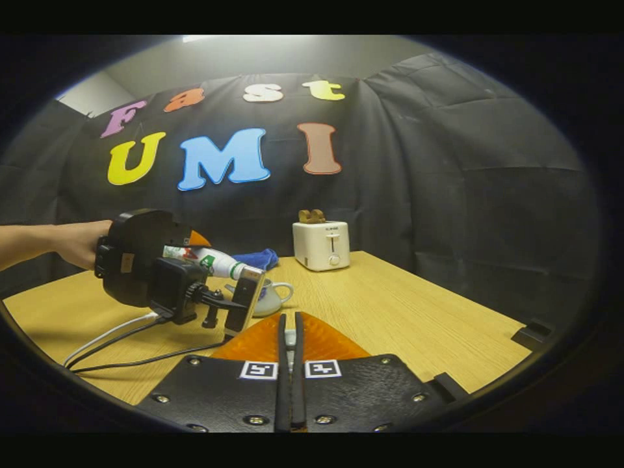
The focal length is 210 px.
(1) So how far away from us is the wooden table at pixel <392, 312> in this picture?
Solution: 29.2 centimetres.
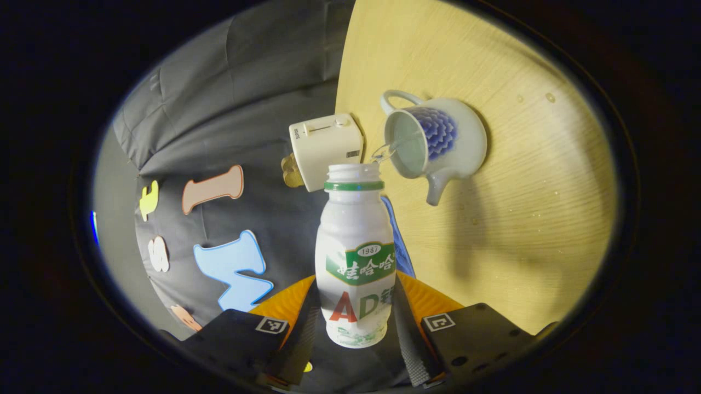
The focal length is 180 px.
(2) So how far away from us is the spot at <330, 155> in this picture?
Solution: 38.5 centimetres.
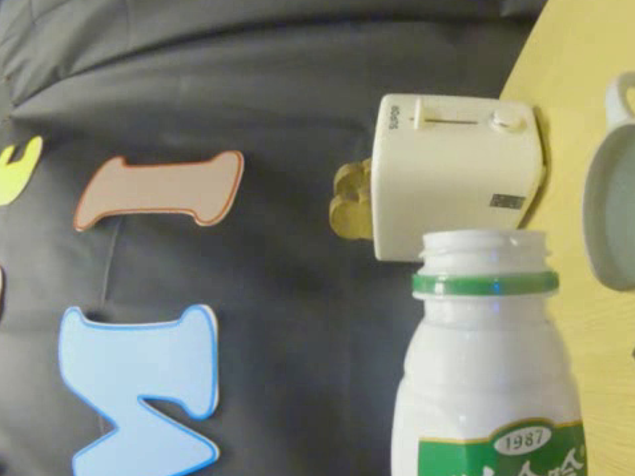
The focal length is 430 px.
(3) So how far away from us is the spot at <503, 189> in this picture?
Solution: 36.7 centimetres.
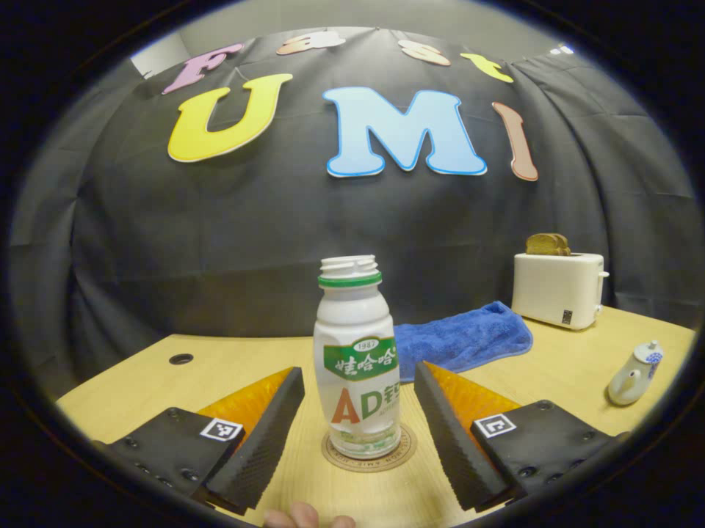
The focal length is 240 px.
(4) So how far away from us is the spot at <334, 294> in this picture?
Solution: 13.0 centimetres.
